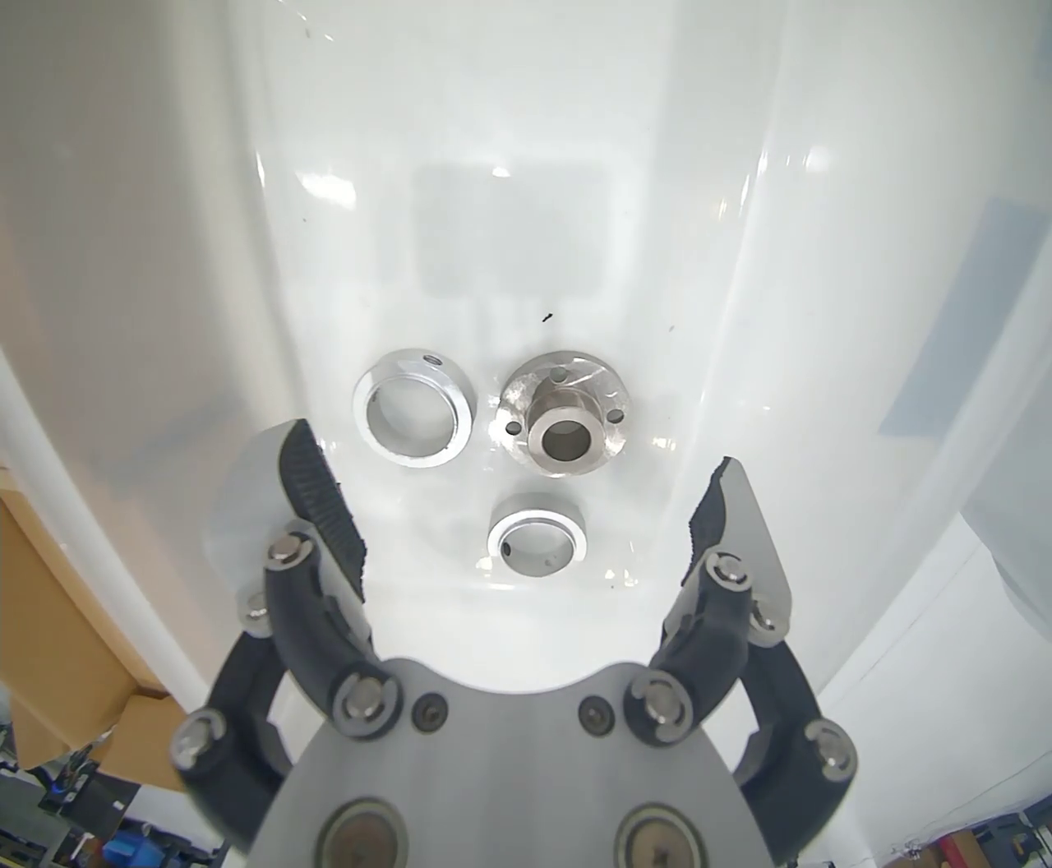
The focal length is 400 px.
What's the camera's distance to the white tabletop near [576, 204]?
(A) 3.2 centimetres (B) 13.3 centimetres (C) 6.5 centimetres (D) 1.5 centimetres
B

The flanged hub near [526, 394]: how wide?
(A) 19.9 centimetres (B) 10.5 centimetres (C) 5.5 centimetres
C

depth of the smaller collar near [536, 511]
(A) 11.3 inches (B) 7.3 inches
B

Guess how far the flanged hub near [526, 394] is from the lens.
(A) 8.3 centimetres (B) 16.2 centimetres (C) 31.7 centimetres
B

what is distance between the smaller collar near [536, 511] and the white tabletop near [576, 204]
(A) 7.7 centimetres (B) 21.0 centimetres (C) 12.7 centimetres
C

